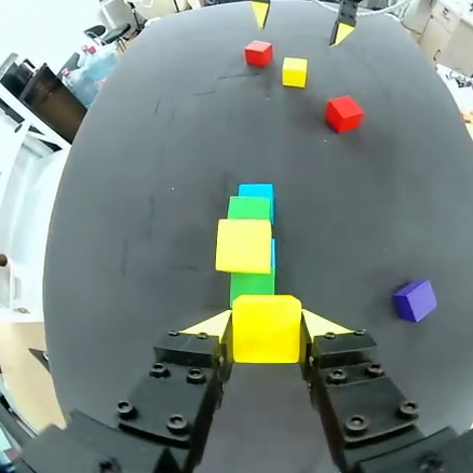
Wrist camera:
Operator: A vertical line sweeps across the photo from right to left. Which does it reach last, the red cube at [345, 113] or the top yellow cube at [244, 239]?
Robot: the top yellow cube
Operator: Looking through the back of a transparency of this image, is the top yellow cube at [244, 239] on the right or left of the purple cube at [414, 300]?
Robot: right
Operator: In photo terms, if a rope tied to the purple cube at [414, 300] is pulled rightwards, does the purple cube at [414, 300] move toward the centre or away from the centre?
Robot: away from the centre
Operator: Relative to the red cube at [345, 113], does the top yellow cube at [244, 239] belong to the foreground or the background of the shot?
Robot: the foreground
